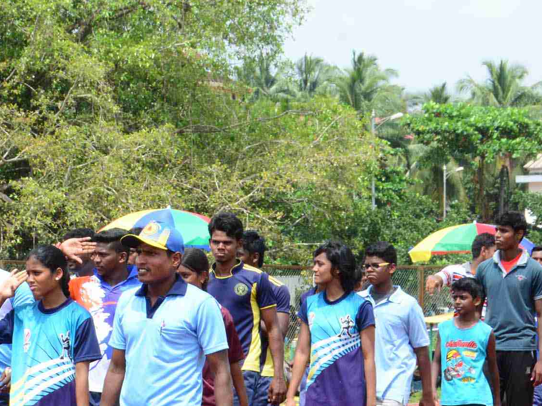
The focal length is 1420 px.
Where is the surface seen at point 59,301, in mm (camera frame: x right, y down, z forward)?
(-1082, 503, 7185)

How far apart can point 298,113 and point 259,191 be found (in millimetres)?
4655

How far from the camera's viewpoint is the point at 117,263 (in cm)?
846

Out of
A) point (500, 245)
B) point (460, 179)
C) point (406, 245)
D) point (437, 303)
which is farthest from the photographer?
point (460, 179)

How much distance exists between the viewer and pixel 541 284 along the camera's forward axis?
11038mm

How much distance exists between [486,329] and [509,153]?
41.1 m

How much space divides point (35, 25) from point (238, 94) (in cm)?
549

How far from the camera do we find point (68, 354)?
7.15m

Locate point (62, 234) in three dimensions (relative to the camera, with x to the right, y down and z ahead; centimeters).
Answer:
(-374, 56, 2536)

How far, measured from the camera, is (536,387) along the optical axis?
13299 mm

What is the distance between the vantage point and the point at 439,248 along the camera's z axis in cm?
1926

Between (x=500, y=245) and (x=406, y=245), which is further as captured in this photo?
(x=406, y=245)

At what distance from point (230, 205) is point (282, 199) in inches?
141

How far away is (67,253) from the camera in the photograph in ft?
26.6

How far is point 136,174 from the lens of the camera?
25.4 metres

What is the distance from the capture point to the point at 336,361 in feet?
28.1

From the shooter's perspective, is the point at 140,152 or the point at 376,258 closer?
the point at 376,258

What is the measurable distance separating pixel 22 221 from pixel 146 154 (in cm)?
263

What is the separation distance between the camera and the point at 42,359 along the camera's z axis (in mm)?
7136

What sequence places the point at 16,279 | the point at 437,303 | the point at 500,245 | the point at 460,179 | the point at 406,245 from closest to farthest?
the point at 16,279 → the point at 500,245 → the point at 437,303 → the point at 406,245 → the point at 460,179

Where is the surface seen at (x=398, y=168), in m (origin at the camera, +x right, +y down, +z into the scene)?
(4.62, -1.24, 52.12)

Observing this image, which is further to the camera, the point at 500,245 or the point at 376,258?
the point at 500,245

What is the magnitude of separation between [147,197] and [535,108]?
39.2 metres
